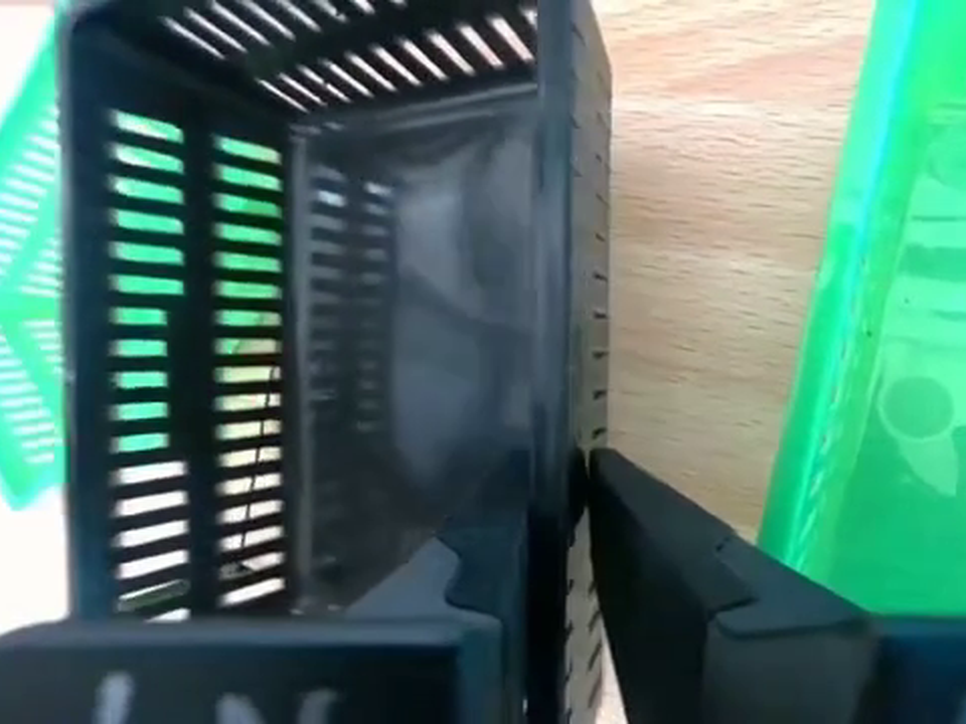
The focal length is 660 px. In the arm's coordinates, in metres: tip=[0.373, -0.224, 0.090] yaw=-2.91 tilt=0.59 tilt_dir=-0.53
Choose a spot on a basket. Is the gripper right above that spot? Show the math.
Basket: at (556, 363)
Going straight down, the gripper lands at: (640, 447)
Error right in the image ≈ 0.004 m
Error up in the image ≈ 0.018 m
Image right, in the arm's axes = (cos(yaw), sin(yaw)) = (cos(-2.91), sin(-2.91)) = (-0.973, -0.230)
Image up, in the arm's axes = (-sin(yaw), cos(yaw)) = (0.230, -0.973)
Move = error right × image right + error up × image up = 0.004 × (-0.973, -0.230) + 0.018 × (0.230, -0.973) = (0.000, -0.018) m
Target = tip + move = (0.373, -0.224) + (0.000, -0.018) = (0.373, -0.242) m
Distance to move = √(0.000² + (-0.018)²) = 0.018 m
Lined up (within 0.02 m)? 0.018 < 0.02, so yes
